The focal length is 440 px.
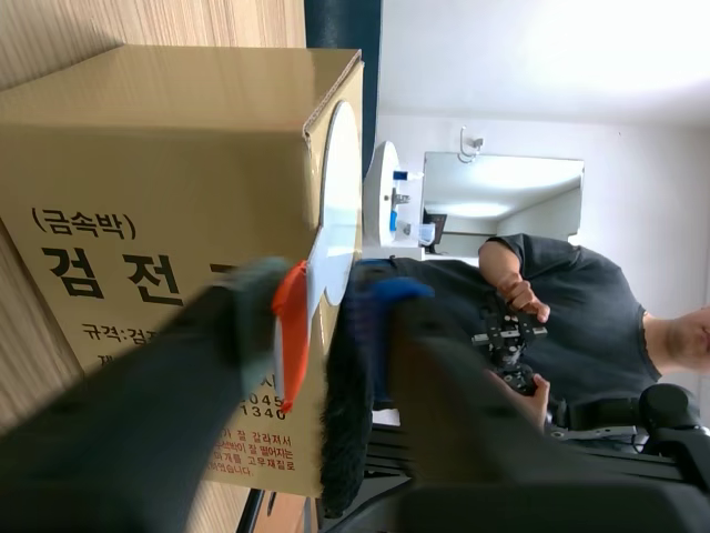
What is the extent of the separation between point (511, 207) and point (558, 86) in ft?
3.154

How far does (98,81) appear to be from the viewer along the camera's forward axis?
0.138m

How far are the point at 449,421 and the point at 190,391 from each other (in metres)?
0.043

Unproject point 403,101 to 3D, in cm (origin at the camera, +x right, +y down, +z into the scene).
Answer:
(23.7, -92.1, 246.4)

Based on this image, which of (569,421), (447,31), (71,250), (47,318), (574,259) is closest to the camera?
(71,250)

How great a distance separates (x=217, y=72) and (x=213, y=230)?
6.3cm

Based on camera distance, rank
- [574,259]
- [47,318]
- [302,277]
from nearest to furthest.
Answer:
[302,277], [47,318], [574,259]

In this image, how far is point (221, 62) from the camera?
160 millimetres

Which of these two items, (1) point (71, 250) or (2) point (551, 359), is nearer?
(1) point (71, 250)

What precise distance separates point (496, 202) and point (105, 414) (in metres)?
3.058

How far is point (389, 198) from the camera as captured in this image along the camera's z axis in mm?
2486

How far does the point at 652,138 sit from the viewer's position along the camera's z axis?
8.019 feet

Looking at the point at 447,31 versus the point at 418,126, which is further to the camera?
the point at 418,126

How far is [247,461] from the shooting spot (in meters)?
0.190

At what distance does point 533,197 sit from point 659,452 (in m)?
2.234

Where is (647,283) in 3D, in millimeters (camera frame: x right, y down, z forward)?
(1624, 113, 2441)

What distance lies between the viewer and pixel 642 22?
5.235 ft

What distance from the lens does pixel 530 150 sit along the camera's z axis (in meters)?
2.543

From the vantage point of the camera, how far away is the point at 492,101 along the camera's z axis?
2350 mm

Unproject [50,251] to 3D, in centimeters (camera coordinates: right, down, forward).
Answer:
(-9.6, -0.4, 13.2)

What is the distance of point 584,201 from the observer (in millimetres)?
2499

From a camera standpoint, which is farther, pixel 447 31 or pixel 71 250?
pixel 447 31
